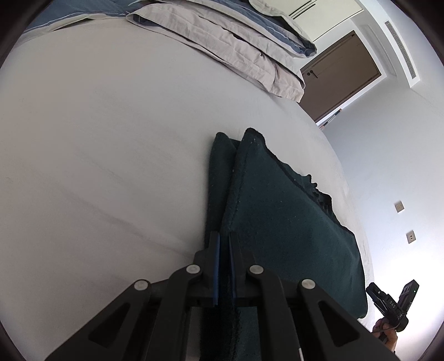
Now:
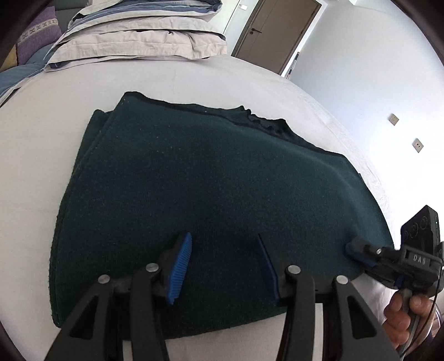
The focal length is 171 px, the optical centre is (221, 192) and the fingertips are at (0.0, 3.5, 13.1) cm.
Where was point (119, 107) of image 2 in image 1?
[248, 145]
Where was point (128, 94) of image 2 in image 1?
[255, 133]
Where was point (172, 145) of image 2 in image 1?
[288, 217]
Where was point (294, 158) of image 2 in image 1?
[334, 239]
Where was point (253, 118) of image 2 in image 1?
[314, 190]
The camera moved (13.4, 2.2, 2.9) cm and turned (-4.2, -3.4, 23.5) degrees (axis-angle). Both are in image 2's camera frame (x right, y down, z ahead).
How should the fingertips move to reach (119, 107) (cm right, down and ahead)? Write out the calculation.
Match in image 1: (248, 145)
Lens distortion: too large to triangulate
Estimated depth ≈ 16.4 cm
Right of the camera ≈ -12.6 cm
Down from the camera ≈ -10.5 cm
Offset = (right, down, depth) − fingertips = (-12.6, -10.5, 16.4) − (0.0, 3.5, 13.1) = (-12.6, -14.0, 3.3) cm
Between the fingers? no
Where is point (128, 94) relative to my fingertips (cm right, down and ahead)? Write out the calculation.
Match in image 1: (255, 133)
Lens distortion: too large to triangulate
Estimated depth ≈ 17.5 cm
Right of the camera ≈ -12.4 cm
Down from the camera ≈ -13.0 cm
Offset = (right, down, depth) − fingertips = (-12.4, -13.0, 17.5) − (0.0, 3.5, 13.1) = (-12.4, -16.5, 4.4) cm
Between the fingers? no
